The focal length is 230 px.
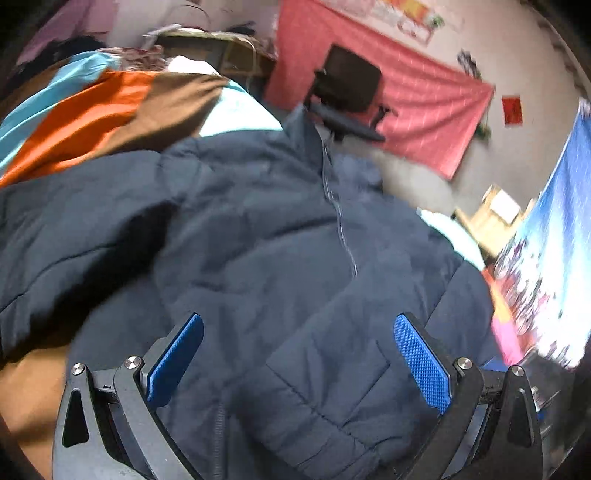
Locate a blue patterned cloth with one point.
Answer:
(554, 240)

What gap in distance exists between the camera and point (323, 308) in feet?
0.686

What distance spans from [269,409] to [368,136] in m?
1.390

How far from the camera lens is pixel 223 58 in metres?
0.571

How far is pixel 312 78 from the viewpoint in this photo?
133.6 cm

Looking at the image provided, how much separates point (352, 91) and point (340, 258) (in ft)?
5.054

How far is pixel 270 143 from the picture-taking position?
323mm

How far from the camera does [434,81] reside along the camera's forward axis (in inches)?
46.93

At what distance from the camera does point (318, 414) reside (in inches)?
5.43

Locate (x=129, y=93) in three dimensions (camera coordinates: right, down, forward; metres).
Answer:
(-0.337, -0.315, 0.284)

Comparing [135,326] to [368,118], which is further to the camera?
[368,118]

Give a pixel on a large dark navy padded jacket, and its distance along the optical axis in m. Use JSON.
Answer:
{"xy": [281, 236], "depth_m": 0.251}

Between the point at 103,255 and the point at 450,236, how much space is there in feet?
2.376

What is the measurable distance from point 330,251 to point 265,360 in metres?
0.144

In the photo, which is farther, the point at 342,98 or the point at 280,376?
the point at 342,98

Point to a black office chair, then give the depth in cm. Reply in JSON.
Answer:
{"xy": [347, 92], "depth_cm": 127.6}

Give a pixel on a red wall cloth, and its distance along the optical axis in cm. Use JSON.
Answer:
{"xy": [417, 96], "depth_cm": 131.7}

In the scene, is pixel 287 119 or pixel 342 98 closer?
pixel 287 119

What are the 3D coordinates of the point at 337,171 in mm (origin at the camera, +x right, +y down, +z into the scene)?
(75, -138, 386)

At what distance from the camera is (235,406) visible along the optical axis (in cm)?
12.5

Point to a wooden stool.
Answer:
(492, 216)

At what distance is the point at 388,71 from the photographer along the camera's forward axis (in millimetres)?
1224
